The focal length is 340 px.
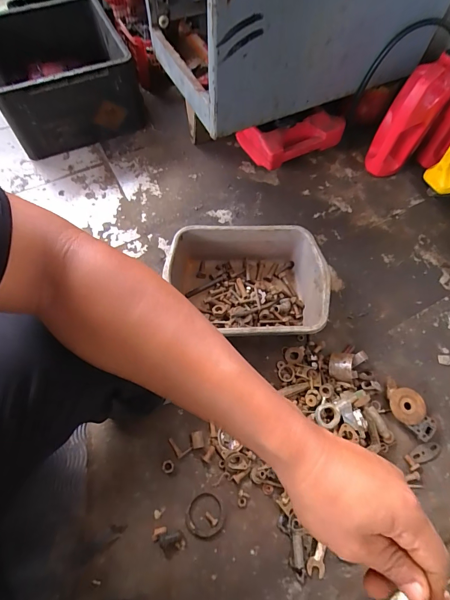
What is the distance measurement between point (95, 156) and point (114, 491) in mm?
830

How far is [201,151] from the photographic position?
1003 millimetres

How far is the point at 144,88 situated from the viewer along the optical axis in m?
1.03

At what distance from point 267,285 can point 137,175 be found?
0.49m

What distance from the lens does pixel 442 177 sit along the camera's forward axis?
33.88 inches

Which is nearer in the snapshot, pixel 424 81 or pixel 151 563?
pixel 151 563

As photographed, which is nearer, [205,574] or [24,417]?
[24,417]

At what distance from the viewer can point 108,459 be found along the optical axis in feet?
2.19

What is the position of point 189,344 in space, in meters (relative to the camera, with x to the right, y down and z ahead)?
(-0.025, 0.031, 0.242)

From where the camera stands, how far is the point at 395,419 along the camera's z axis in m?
0.71

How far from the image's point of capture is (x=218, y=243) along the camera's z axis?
2.600ft

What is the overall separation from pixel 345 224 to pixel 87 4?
890mm

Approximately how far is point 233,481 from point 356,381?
0.32 metres

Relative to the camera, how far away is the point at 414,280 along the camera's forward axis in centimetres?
84.9

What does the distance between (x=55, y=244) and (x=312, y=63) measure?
2.323 feet

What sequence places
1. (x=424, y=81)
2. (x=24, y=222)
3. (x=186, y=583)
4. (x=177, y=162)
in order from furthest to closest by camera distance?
(x=177, y=162), (x=424, y=81), (x=186, y=583), (x=24, y=222)

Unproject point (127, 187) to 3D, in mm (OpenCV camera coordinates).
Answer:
(-269, -312, 926)

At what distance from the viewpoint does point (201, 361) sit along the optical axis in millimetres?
240

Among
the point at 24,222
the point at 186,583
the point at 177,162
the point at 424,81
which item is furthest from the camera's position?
the point at 177,162

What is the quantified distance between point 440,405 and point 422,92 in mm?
675

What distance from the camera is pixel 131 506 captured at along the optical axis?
63.6 centimetres

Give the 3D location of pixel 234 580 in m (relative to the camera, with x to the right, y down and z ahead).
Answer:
(0.016, 0.477, 0.601)

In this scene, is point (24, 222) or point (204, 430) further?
point (204, 430)
